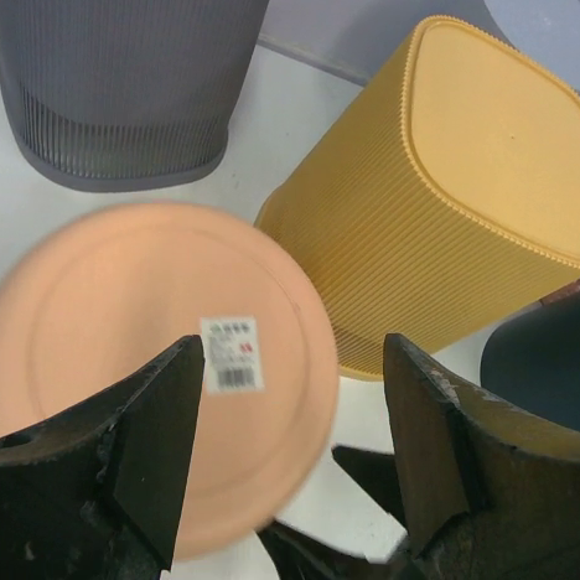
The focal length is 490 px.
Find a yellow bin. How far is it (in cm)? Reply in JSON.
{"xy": [452, 201], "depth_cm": 31.2}
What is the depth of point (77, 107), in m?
0.429
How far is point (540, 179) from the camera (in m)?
0.359
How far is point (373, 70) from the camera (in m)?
0.747
